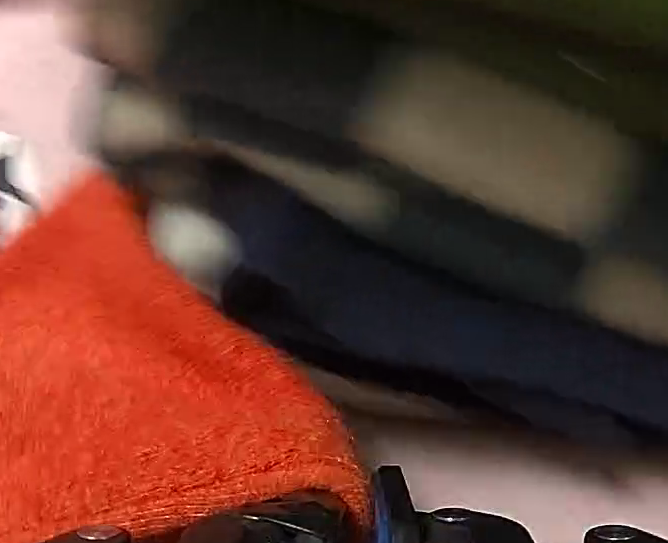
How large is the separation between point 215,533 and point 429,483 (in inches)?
5.46

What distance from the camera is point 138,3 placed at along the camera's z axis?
0.15 meters

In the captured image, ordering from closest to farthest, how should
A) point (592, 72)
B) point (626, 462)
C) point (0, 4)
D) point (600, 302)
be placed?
1. point (592, 72)
2. point (600, 302)
3. point (626, 462)
4. point (0, 4)

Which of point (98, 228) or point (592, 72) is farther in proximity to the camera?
point (98, 228)

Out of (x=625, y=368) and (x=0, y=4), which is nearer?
(x=625, y=368)

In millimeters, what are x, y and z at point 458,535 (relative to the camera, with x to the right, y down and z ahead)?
(16, 35, 92)

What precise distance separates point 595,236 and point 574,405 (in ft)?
0.17

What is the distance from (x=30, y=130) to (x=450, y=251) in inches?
9.76

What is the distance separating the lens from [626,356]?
0.17m

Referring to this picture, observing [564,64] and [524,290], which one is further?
[524,290]

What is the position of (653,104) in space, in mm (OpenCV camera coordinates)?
(62, -33, 133)

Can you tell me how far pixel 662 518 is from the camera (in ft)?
0.66

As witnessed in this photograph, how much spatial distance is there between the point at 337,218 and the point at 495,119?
44 millimetres

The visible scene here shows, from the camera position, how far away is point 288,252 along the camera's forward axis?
170 mm

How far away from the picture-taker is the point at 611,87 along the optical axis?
0.440ft

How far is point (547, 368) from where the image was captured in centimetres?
17.2

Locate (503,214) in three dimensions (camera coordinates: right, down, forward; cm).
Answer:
(3.6, -1.2, 15.5)

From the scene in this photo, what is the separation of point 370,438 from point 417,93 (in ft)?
0.39

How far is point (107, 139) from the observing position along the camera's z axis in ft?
0.57

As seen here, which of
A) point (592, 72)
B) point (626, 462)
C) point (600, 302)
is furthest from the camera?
point (626, 462)

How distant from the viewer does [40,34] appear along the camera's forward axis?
0.36 m

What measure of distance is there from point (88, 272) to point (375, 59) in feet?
0.29

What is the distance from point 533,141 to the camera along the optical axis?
144 millimetres
